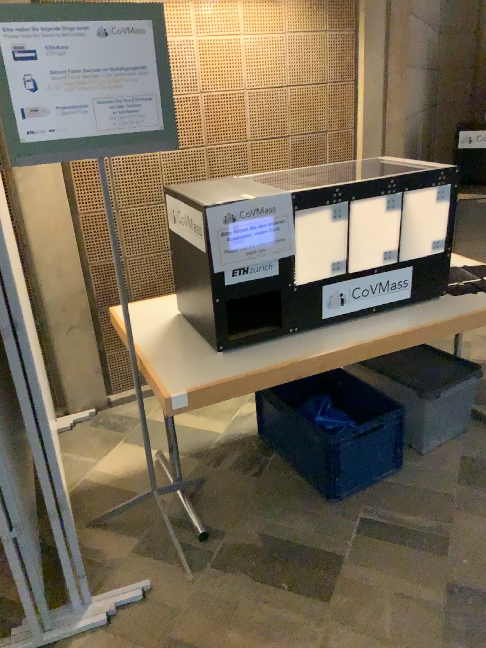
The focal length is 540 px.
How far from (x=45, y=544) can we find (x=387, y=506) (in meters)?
1.33

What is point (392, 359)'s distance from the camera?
252 centimetres

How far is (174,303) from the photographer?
89.2 inches

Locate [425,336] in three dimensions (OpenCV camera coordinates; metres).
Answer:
(0.70, 0.08, 2.05)

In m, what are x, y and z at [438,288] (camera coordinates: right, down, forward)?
(0.80, -0.12, 2.20)

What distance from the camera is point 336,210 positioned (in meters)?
1.86

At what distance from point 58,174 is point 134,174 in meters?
0.38

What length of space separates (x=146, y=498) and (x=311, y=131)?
213cm

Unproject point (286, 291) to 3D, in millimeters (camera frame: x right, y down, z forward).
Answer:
(154, -90, 1881)

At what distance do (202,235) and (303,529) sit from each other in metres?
1.19

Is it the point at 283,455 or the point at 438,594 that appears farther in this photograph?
the point at 283,455

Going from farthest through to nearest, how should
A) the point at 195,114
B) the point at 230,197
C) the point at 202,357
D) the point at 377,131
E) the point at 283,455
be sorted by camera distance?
the point at 377,131, the point at 195,114, the point at 283,455, the point at 202,357, the point at 230,197

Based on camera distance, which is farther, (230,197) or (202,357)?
(202,357)

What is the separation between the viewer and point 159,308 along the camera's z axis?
2285mm

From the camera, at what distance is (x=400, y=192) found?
1.94 m

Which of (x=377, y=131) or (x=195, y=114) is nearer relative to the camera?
(x=195, y=114)

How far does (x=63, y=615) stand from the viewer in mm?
1735

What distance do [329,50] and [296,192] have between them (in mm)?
1582

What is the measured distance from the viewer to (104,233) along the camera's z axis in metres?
2.70

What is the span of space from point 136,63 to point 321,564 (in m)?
1.76

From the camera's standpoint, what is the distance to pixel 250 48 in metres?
2.74

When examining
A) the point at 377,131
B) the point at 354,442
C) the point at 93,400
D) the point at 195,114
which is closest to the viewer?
the point at 354,442

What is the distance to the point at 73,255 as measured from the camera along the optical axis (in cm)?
265
